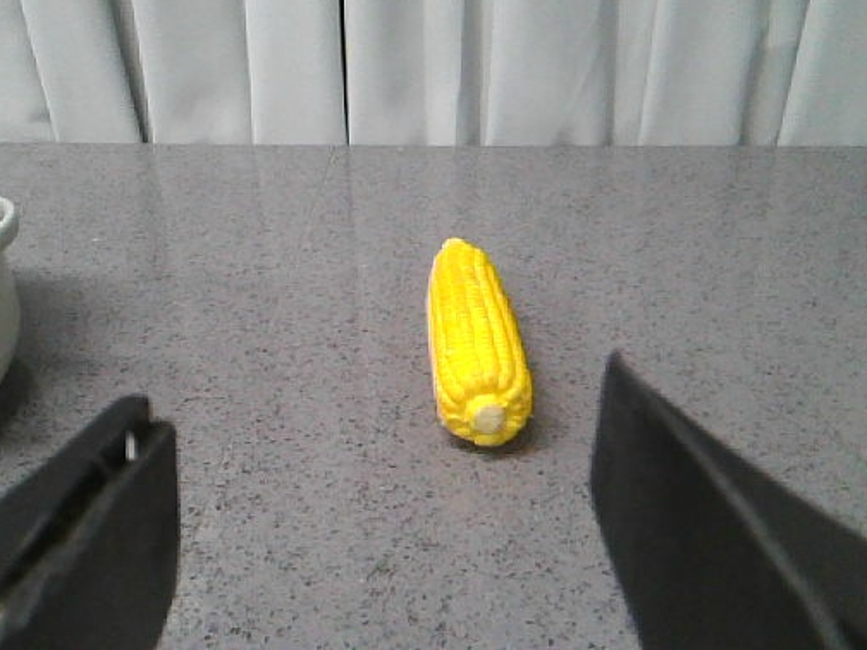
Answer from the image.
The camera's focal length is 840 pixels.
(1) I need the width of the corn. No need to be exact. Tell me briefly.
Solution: Maybe 4 centimeters.
